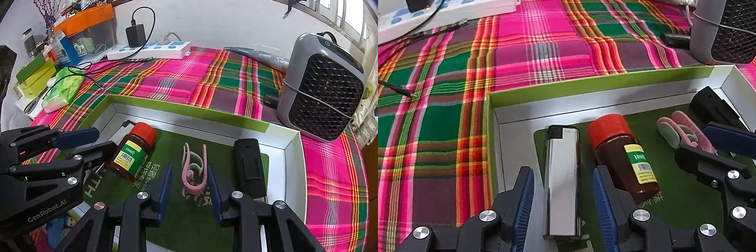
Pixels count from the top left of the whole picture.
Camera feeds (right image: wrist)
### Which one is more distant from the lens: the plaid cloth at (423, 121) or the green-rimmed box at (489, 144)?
The plaid cloth

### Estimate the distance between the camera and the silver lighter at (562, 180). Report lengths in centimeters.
Around 13.3 cm

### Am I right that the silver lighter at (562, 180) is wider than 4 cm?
No

